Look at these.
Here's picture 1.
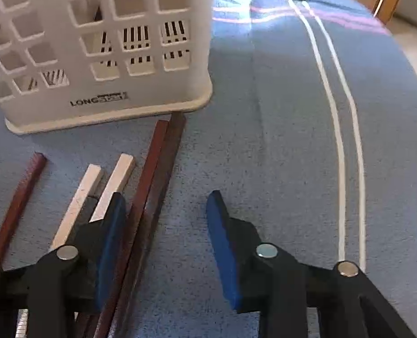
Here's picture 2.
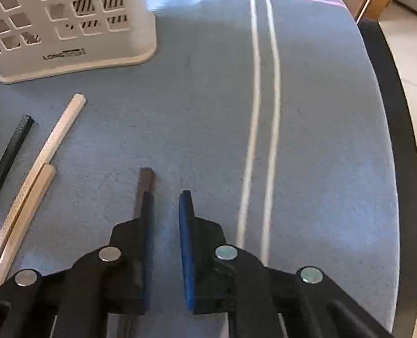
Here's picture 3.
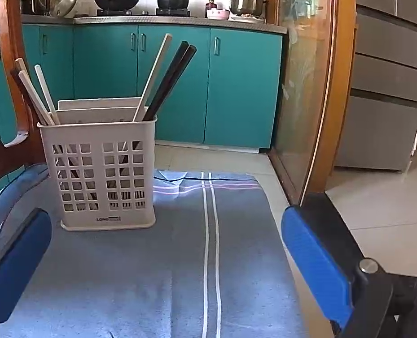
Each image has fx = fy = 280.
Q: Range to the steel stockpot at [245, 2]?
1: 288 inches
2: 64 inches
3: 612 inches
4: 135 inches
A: 2
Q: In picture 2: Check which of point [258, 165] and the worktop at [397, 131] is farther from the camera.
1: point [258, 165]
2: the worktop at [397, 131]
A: 2
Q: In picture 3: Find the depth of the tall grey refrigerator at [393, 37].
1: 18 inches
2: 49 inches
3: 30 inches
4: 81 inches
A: 2
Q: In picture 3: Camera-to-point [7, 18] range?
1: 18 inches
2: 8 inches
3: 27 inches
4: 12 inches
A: 4
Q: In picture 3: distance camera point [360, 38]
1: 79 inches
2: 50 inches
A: 2
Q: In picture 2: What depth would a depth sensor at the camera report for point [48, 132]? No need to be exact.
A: 6 inches
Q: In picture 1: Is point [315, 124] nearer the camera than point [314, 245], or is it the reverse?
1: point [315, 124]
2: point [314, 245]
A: 2
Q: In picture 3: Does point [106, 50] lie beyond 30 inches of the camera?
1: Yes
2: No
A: 1
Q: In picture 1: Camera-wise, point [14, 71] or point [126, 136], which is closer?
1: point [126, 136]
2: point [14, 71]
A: 2
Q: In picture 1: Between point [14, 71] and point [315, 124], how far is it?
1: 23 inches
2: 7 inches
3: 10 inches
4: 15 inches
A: 2
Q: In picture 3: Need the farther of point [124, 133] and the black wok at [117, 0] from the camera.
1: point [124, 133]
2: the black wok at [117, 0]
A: 2
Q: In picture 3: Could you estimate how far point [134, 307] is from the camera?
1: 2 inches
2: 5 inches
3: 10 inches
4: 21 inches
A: 3
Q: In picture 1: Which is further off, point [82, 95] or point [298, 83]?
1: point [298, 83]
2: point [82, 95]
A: 1
